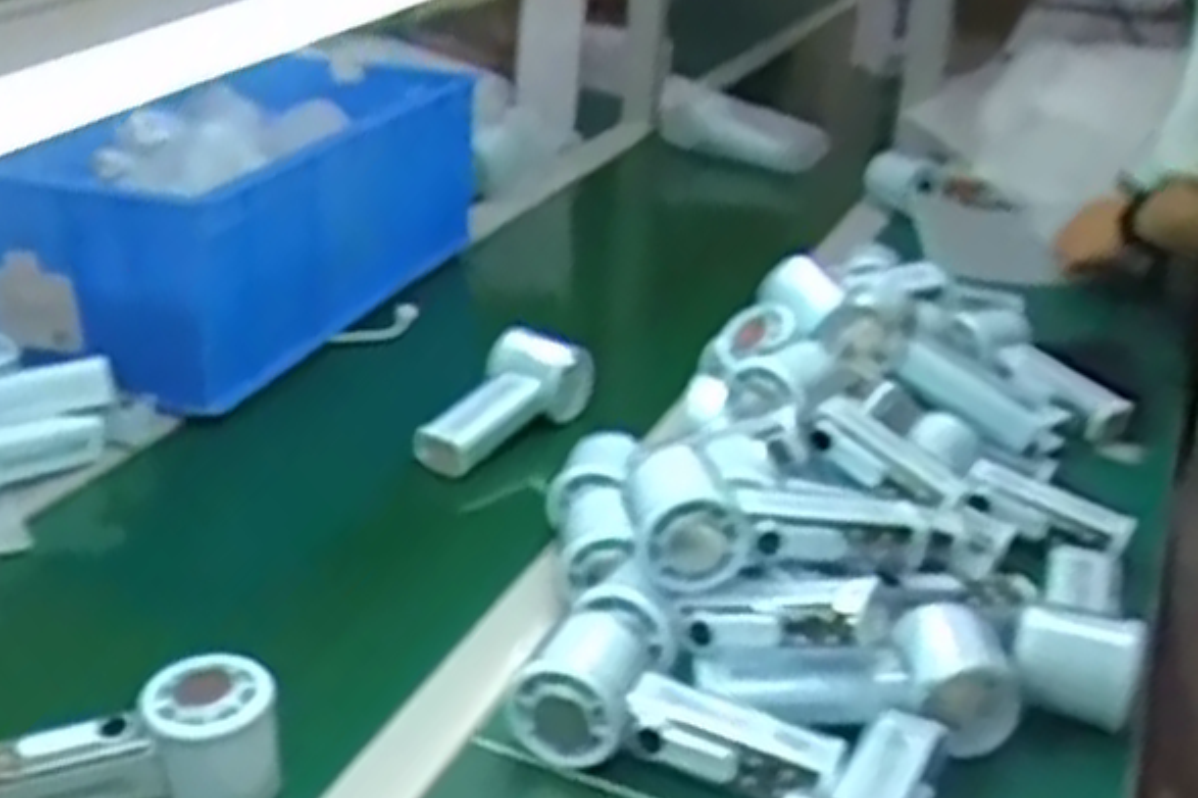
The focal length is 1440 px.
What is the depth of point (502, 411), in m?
0.982
